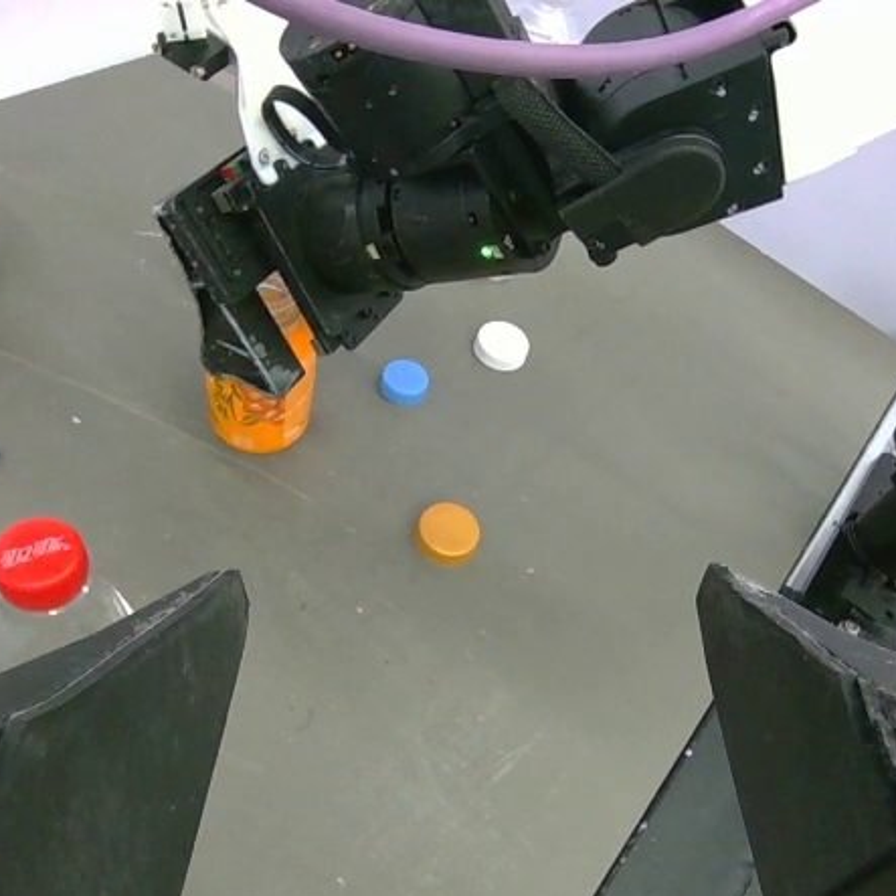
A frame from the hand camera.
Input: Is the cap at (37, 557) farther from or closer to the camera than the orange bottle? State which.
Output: Closer.
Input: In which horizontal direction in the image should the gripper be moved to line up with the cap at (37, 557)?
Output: Left.
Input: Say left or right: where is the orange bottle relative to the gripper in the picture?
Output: Left.
